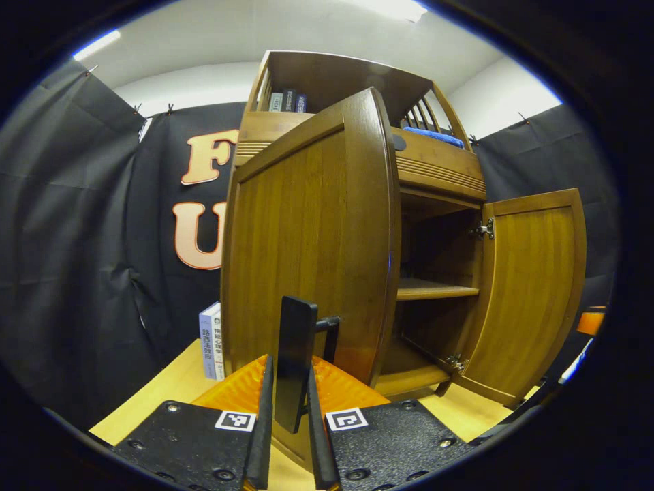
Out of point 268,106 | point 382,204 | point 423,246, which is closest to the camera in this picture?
point 382,204

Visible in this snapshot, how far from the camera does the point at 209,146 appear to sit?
765mm

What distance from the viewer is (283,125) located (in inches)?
13.38

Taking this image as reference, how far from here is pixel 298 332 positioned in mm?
109

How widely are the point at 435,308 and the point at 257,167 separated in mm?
625

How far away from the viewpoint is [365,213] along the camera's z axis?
0.446 ft

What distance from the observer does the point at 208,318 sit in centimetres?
47.8

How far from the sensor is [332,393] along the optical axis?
0.081 meters

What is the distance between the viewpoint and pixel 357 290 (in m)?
0.134

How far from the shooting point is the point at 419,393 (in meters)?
0.444

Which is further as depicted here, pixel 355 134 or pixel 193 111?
pixel 193 111

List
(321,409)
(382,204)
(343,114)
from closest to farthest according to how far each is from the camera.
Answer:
(321,409), (382,204), (343,114)

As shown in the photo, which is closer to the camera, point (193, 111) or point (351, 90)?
point (351, 90)

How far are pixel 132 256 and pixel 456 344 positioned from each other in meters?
1.177

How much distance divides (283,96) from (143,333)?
1169 mm

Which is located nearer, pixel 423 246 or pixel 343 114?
pixel 343 114

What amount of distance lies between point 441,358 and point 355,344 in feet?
1.802

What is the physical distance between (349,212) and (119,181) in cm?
101.4

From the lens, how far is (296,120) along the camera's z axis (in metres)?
0.346

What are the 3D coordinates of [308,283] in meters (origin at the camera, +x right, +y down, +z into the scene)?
(-0.014, 0.035, 0.173)

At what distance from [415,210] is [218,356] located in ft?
2.337

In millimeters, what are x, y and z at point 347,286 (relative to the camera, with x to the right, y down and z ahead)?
(14, 30, 142)

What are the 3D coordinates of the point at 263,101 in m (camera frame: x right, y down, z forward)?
(-0.147, -0.439, 0.447)
